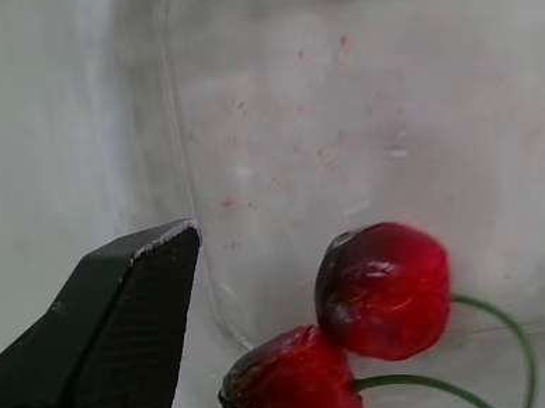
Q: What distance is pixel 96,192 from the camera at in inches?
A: The depth is 6 inches.
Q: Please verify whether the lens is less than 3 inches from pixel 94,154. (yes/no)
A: No
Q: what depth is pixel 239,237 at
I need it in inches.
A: Estimated at 5 inches.
